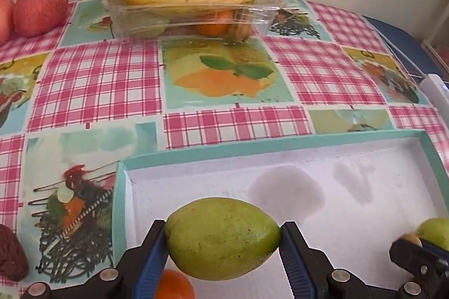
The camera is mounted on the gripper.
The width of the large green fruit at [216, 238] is 4.8 centimetres.
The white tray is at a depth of 19.7 centimetres.
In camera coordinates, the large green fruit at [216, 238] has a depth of 9.3 centimetres.
